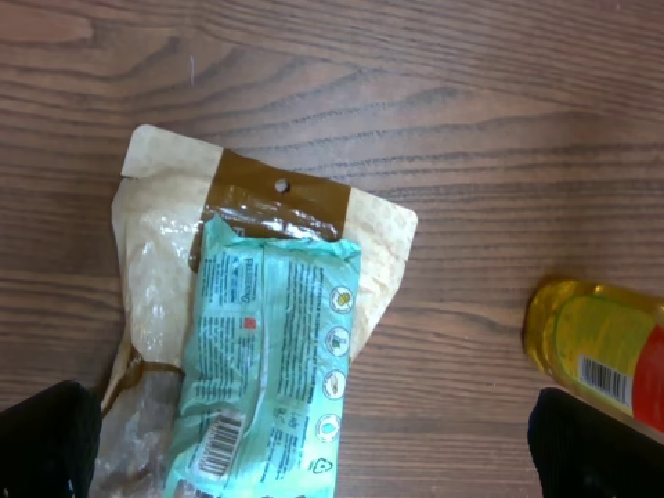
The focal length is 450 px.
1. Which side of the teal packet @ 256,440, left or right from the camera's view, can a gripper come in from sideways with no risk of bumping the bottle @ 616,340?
left
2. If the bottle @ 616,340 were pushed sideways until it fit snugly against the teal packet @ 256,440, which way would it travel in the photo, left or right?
left
